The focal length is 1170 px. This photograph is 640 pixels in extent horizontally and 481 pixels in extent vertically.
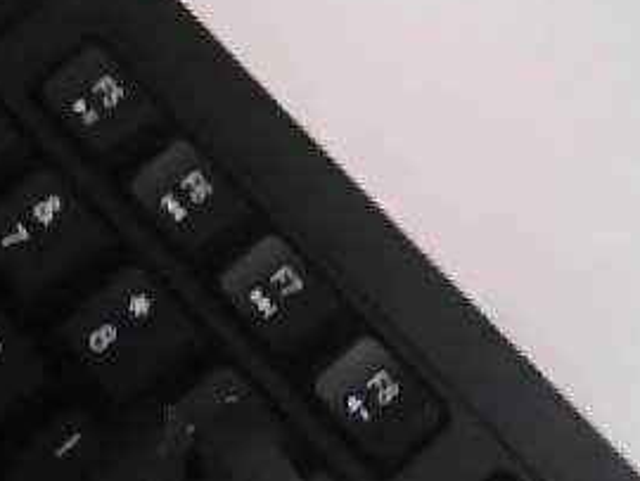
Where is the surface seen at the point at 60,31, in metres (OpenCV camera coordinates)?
(-0.038, -0.031, 0.170)

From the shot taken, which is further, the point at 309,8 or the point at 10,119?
the point at 309,8

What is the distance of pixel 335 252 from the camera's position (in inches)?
6.48

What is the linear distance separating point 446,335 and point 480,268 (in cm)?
2.8

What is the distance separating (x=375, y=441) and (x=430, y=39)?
72 millimetres

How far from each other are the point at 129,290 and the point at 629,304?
3.17 inches

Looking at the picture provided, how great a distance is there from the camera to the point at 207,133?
0.547 ft

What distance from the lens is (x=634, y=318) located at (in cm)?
19.1

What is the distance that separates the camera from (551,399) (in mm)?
165

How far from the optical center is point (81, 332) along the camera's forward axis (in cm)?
15.9

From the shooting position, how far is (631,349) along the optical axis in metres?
0.190

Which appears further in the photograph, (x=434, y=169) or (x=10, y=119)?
(x=434, y=169)

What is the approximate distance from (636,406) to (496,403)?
35 mm

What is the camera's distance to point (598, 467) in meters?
0.163

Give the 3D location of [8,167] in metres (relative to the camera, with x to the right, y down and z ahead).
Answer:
(-0.044, -0.011, 0.163)

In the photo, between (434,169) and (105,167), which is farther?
(434,169)

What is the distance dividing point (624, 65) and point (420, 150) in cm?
3.6

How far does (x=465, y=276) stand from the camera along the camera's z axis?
0.622ft

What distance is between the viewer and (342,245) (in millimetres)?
165

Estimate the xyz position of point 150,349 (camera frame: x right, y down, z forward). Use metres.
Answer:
(-0.023, 0.015, 0.160)
